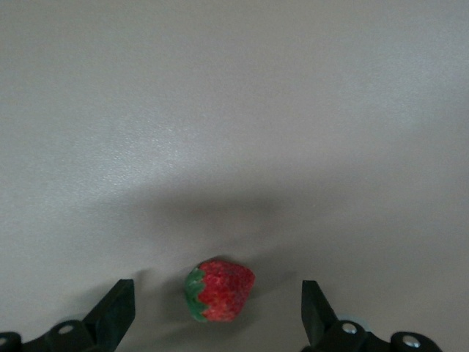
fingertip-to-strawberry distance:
1.7 centimetres
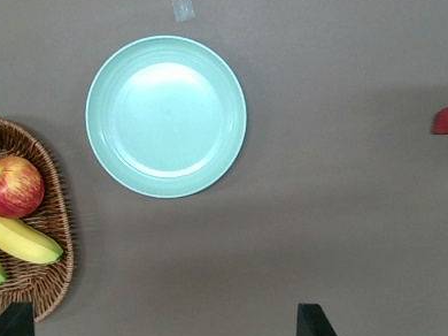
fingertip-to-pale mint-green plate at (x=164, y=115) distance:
41.2 centimetres
